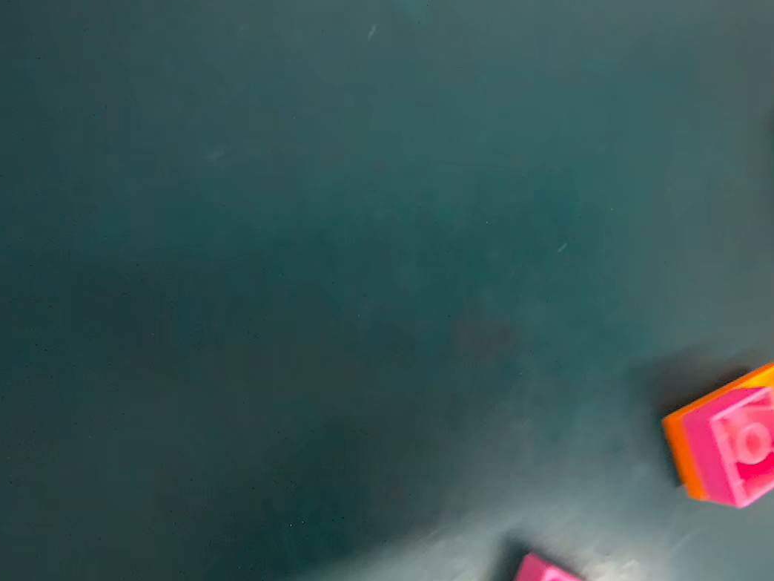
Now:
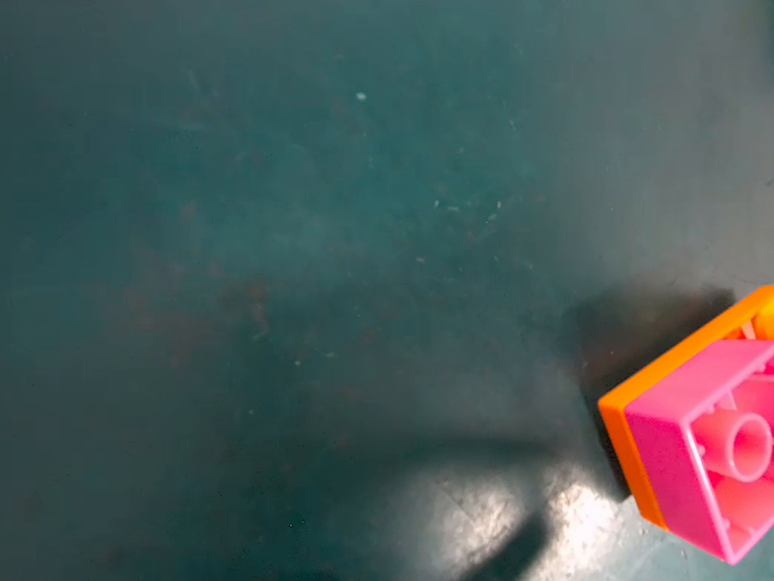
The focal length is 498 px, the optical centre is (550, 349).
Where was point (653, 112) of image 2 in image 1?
[703, 262]
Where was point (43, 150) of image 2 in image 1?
[435, 257]
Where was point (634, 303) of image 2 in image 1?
[686, 368]
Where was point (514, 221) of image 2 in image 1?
[622, 312]
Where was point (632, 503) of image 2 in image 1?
[683, 488]
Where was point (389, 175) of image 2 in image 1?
[565, 282]
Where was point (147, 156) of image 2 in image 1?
[470, 263]
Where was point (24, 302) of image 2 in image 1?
[418, 319]
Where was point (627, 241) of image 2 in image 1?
[684, 332]
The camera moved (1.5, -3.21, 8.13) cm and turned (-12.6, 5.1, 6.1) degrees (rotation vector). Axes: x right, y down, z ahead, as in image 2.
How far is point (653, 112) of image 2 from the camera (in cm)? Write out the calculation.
Same point in image 1: (703, 262)
Lens distortion: small, but non-square pixels can throw off triangulation
Depth by eye ≈ 12.2 cm
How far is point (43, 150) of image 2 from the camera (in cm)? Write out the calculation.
Same point in image 1: (435, 257)
Lens distortion: small, but non-square pixels can throw off triangulation
Depth by eye ≈ 7.0 cm
